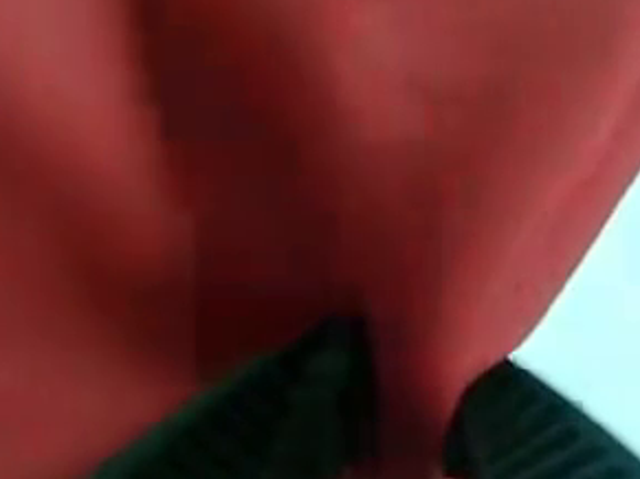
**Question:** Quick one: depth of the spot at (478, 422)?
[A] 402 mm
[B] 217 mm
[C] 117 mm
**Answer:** C

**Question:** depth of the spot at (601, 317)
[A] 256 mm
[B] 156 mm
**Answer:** A

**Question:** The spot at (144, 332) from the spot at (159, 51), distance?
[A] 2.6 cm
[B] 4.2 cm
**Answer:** B

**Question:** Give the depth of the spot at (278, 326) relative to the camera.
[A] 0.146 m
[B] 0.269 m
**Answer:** A

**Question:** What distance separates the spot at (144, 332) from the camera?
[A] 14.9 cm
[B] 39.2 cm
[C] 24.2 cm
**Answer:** A

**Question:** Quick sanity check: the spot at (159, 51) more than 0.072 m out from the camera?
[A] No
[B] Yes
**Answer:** B

